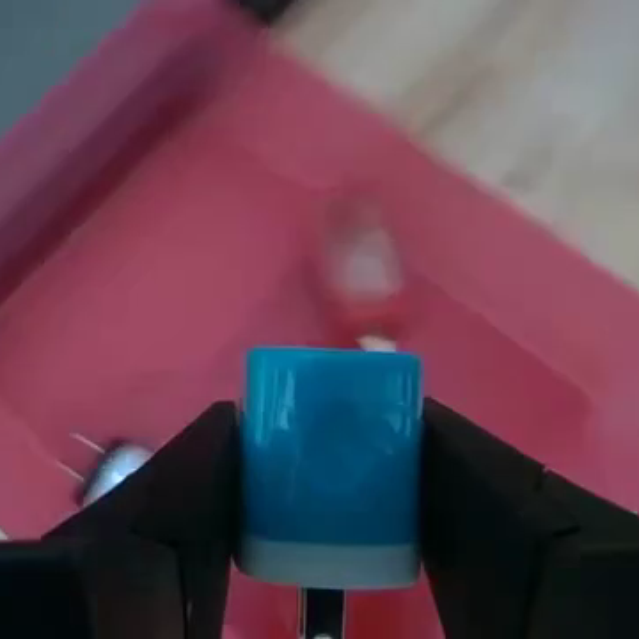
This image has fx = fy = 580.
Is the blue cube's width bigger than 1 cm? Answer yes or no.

Yes

